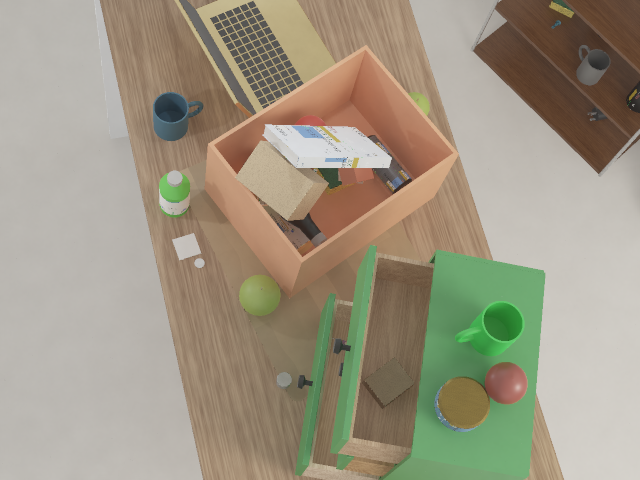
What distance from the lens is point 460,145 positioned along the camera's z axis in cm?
326.8

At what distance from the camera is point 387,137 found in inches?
92.86

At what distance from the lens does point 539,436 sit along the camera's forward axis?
2.194 metres

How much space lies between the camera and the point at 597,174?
3.294 meters

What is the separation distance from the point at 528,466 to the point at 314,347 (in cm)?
60.4

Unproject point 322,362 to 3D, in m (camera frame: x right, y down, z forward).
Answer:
(0.005, 0.233, 2.045)

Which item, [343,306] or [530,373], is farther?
[343,306]

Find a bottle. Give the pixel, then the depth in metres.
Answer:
[174,194], 2.164 metres

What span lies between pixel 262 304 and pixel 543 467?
65.6 cm

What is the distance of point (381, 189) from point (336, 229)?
0.140 meters

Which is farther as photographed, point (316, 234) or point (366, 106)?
point (366, 106)

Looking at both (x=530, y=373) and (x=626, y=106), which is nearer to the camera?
(x=530, y=373)

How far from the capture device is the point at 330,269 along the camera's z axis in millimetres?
2261

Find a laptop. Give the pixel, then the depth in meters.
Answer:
(258, 48), 2.417 meters

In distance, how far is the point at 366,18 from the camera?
8.195 feet

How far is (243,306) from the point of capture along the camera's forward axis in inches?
85.35

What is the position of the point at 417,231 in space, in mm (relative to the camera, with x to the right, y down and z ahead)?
(210, -18, 2322)

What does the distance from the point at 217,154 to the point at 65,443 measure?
1103 mm

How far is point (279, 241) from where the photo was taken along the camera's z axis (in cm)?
206.4
